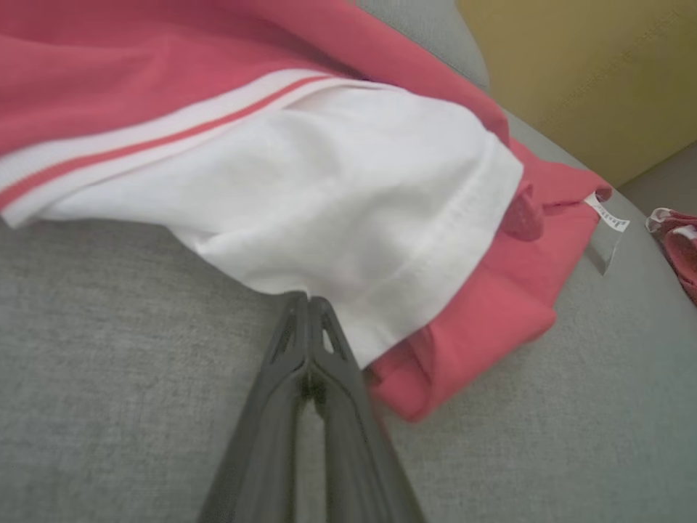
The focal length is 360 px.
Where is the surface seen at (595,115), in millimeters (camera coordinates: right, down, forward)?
(385, -229, 595)

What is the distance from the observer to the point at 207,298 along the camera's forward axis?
9.7cm

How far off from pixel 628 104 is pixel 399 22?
38.0 cm

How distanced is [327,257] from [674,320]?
0.37 metres

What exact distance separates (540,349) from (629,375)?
0.09 metres

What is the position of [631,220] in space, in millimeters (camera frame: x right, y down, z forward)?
(320, -46, 431)

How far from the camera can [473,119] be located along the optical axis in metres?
0.13

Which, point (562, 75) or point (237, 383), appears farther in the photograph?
point (562, 75)

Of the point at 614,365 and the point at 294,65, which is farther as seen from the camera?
the point at 614,365

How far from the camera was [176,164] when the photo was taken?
0.285 feet

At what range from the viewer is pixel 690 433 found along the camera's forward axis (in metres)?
0.24

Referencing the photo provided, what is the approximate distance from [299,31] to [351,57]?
21mm

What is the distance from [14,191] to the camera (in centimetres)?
7.0

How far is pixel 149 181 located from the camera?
8.2 centimetres

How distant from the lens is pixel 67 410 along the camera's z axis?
69 millimetres

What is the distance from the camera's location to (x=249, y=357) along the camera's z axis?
0.10m

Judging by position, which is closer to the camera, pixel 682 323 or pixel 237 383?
pixel 237 383

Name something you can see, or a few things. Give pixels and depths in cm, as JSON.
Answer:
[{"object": "white sleeve", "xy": [315, 189], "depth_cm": 9.2}]
